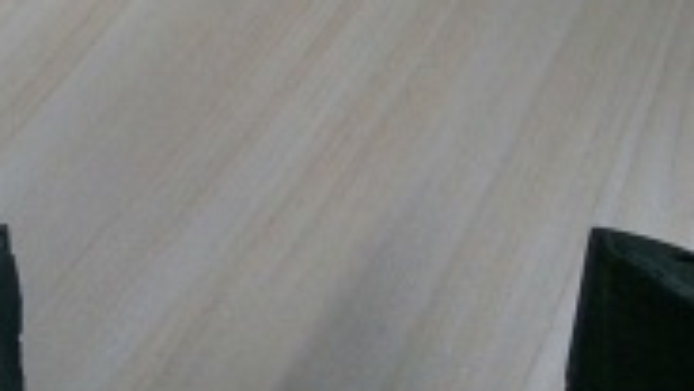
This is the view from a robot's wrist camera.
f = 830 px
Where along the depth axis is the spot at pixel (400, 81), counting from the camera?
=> It's roughly 7.0 inches from the lens.
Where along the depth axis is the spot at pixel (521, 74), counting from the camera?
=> It's roughly 7.3 inches from the lens.
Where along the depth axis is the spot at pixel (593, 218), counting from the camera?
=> It's roughly 6.8 inches from the lens.
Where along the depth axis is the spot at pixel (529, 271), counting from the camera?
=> It's roughly 6.5 inches from the lens.
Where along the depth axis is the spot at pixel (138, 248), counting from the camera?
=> It's roughly 5.8 inches from the lens.
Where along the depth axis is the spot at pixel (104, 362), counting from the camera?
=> It's roughly 5.4 inches from the lens.
